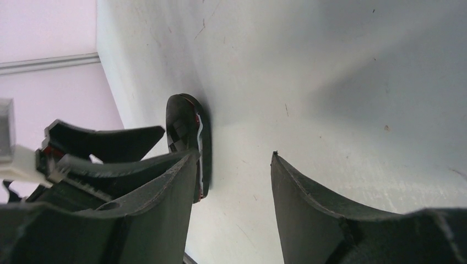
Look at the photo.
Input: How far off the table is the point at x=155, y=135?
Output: 1.9 in.
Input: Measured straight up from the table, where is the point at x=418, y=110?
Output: 0.0 in.
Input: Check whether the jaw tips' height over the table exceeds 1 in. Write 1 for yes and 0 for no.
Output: 1.
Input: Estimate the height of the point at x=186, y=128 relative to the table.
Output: 1.1 in.
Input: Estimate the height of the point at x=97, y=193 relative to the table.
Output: 5.2 in.
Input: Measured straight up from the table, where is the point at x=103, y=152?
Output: 4.5 in.
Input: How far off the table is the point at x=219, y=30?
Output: 0.0 in.
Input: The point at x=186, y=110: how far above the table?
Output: 1.0 in.
